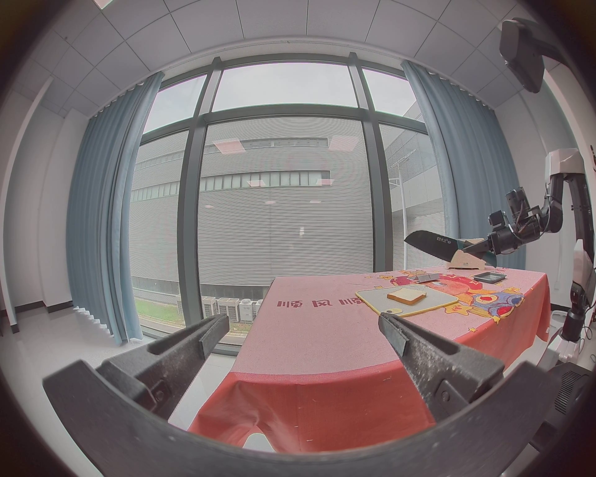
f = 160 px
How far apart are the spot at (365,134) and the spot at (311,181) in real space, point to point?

0.67 meters.

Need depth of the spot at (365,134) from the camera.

1.20 meters.

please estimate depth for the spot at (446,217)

1.02 meters.

